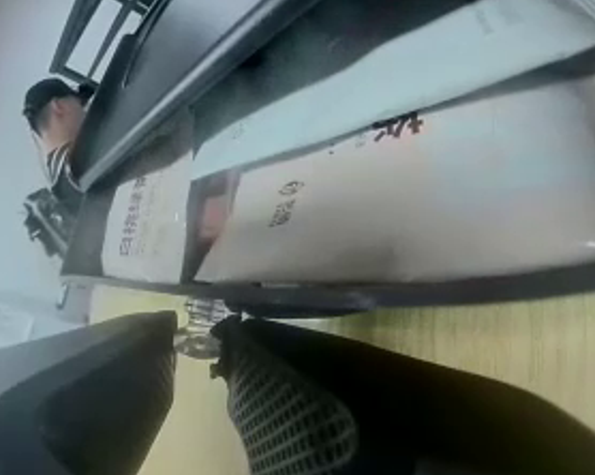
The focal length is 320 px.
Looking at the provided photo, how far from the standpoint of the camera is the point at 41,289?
3.091 m

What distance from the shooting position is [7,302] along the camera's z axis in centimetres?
269.2

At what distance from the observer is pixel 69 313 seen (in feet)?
10.209

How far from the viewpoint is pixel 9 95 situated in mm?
2763

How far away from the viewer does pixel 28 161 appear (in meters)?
3.029
